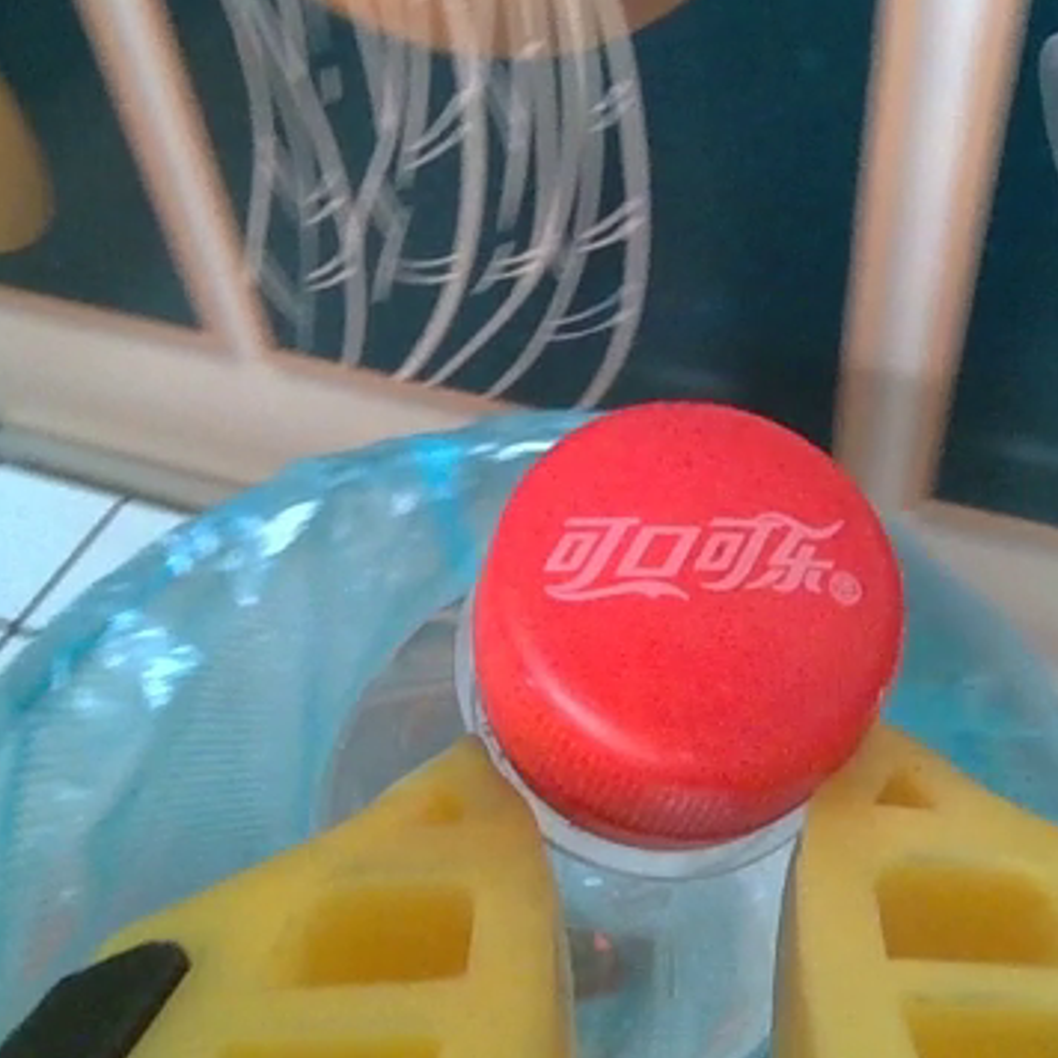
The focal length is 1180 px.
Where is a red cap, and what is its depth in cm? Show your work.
Location: (690, 613)
Edges: (603, 832), (766, 424)
Size in the image = sqrt((766 - 603)**2 + (832 - 424)**2) = 439 px
Physical size ~ 3.1 cm
Depth = focal length * physical size / size in the image = 1180 * 3.1 / 439 = 8.3 cm
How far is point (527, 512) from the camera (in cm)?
8.3
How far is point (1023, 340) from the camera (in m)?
0.46
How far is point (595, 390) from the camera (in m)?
0.57
